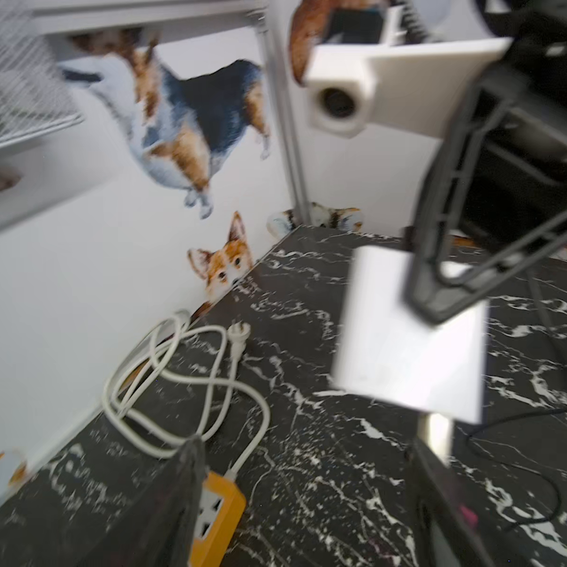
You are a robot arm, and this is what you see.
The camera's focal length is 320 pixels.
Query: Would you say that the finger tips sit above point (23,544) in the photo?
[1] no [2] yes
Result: [2]
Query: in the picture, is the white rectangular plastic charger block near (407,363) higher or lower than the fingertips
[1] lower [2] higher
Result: [2]
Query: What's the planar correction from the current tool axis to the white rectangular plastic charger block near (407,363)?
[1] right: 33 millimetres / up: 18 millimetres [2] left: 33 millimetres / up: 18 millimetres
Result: [1]
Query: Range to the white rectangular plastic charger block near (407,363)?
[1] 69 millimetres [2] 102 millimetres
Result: [2]
